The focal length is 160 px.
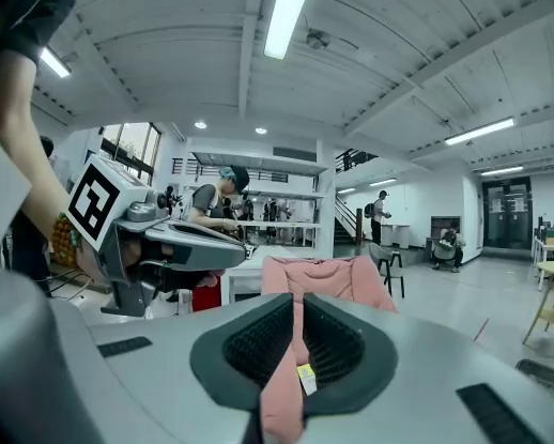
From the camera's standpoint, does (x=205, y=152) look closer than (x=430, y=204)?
Yes

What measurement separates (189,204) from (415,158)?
4.544 meters

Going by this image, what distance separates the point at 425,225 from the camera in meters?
3.552

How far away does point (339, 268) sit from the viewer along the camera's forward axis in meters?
0.847

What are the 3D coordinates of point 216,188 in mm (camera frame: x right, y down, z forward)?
(-435, -232, 1122)

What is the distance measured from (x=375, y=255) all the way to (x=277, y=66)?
270.9 centimetres

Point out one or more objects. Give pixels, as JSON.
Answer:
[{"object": "book", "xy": [306, 379]}]

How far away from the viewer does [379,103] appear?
1751 mm

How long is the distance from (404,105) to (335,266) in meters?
2.723

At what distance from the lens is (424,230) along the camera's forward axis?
11.744 feet

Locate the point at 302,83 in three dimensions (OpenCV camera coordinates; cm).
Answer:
(29.8, -188.8, 176.3)

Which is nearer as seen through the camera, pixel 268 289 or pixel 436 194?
pixel 268 289

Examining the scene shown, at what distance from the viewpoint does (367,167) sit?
466.5 cm

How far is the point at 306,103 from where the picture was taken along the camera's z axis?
2.163 meters

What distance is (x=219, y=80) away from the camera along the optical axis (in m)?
1.770

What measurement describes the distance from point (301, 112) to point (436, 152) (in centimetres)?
308.6

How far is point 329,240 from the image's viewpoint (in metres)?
2.585

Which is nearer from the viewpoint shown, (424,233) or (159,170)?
(424,233)
